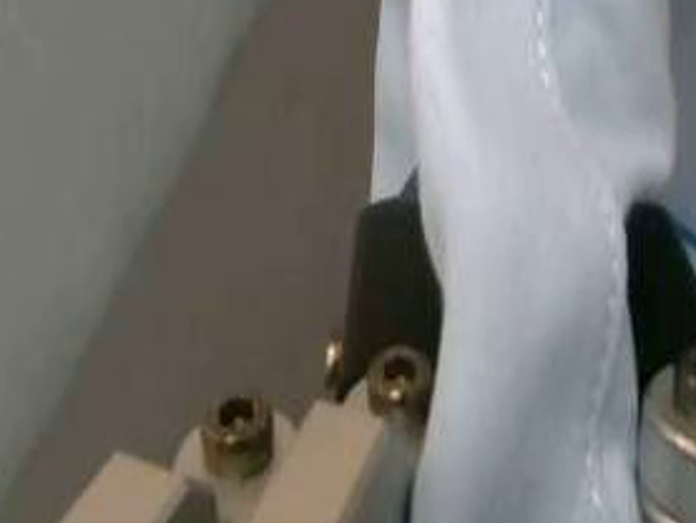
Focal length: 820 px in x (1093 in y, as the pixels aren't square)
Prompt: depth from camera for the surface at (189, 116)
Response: 60.3 centimetres

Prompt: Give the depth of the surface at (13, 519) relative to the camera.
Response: 51.3 centimetres

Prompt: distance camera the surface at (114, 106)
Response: 55.5 centimetres

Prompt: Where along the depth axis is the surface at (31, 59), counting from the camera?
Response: 50.6 centimetres

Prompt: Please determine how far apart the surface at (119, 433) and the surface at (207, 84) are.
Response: 20.6 centimetres

